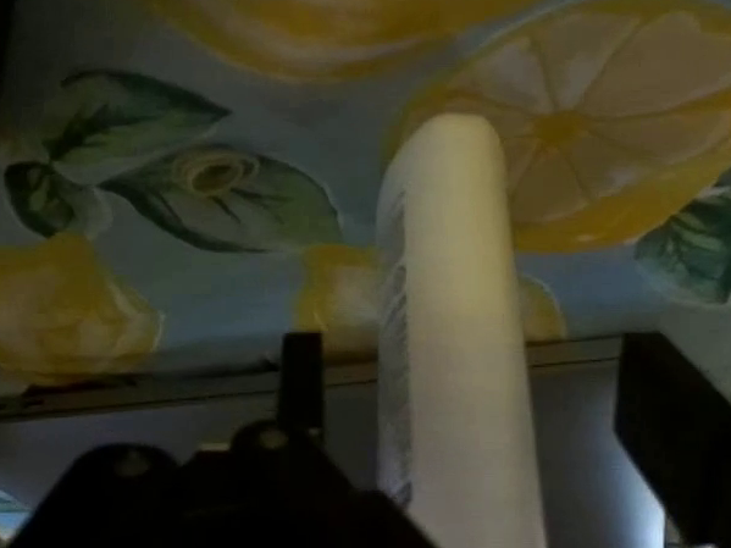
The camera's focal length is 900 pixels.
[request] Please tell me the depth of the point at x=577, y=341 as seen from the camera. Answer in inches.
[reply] 10.3 in from the camera.
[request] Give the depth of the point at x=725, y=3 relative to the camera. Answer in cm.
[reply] Depth: 16.3 cm.
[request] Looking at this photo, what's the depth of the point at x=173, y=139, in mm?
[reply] Around 194 mm.
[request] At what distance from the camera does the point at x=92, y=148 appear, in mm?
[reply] It's 196 mm away.
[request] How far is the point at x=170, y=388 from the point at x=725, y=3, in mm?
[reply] Roughly 199 mm in a straight line.
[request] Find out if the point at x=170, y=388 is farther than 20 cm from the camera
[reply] Yep
